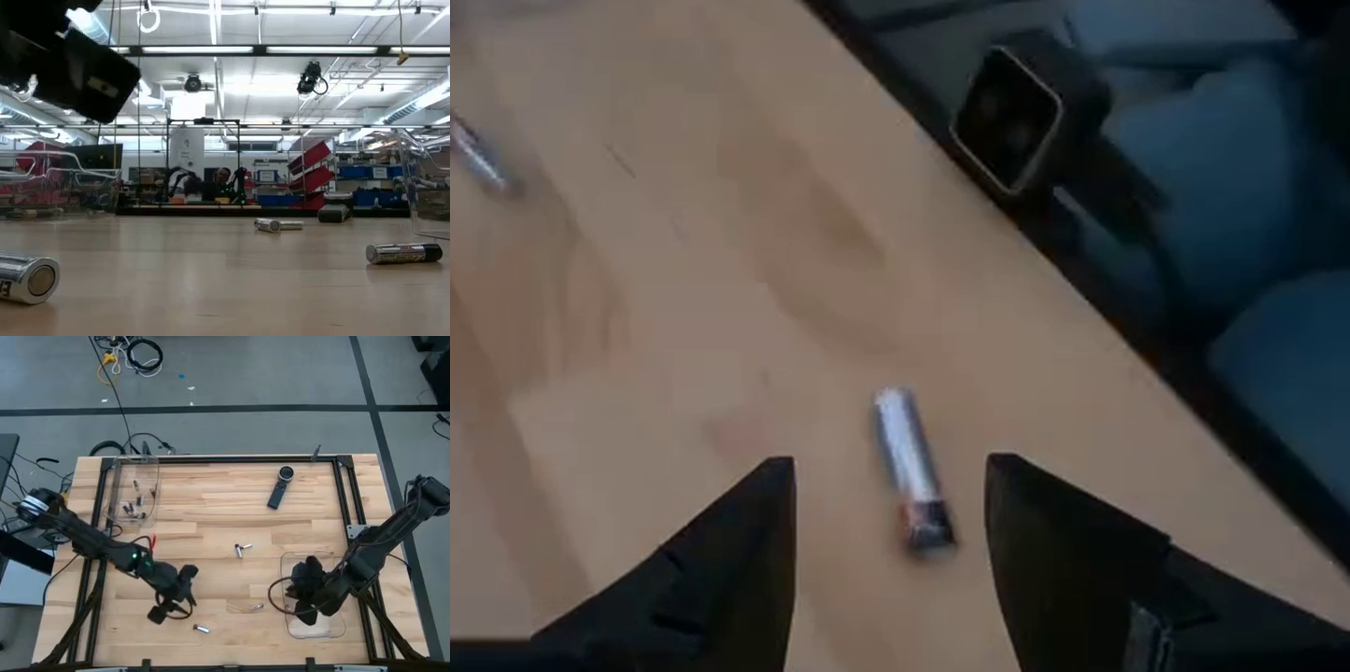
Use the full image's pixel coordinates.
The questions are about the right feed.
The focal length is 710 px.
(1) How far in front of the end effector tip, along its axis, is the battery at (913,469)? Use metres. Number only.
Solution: 0.085
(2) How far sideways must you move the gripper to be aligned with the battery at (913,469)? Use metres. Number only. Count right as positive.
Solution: 0.018
